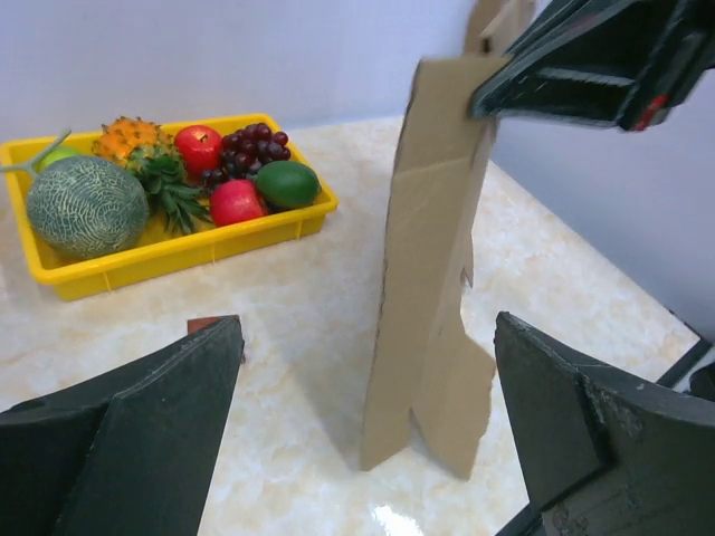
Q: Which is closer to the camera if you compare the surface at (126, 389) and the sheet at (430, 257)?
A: The surface at (126, 389).
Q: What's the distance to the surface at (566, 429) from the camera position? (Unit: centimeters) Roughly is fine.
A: Somewhere near 9 cm.
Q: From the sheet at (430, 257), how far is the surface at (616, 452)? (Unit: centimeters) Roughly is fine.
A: About 21 cm apart.
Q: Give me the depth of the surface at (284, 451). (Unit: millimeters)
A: Roughly 439 mm.
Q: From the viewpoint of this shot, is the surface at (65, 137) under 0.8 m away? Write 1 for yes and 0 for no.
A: 1
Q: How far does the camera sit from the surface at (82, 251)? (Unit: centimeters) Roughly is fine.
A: Somewhere near 47 cm.
